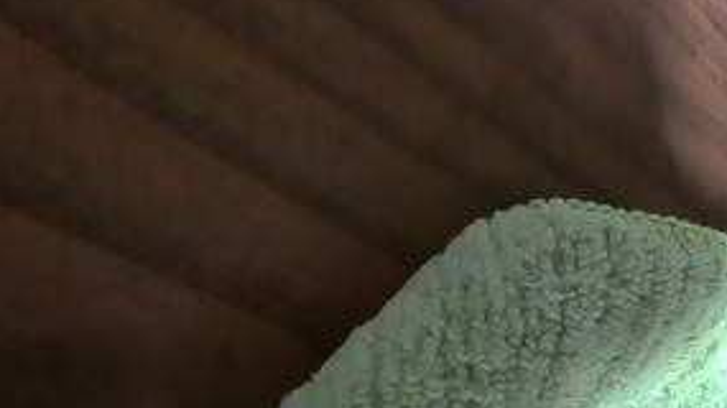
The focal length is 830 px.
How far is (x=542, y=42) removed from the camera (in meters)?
0.127

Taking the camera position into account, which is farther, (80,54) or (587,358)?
(587,358)

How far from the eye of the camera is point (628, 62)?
137mm

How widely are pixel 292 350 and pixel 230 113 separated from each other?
0.031m

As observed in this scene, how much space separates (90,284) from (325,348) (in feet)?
0.098

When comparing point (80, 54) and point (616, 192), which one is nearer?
point (80, 54)

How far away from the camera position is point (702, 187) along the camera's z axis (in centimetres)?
14.9

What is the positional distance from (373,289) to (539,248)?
0.024 metres

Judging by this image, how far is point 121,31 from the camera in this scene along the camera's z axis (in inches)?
3.87

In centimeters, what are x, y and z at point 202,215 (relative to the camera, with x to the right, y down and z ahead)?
(-1.8, 0.2, 10.3)

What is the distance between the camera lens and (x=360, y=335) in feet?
0.366

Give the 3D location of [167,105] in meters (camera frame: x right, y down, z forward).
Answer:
(-0.021, -0.011, 0.101)

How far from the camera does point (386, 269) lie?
4.57 inches

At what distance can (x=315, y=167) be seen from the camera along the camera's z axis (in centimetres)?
11.0

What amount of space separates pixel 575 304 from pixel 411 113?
0.036m

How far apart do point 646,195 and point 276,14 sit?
72mm

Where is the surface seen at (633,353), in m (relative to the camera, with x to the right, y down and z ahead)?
(0.043, 0.023, 0.125)

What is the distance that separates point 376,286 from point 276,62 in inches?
1.26

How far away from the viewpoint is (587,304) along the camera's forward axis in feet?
0.394

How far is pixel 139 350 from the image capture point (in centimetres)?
10.0
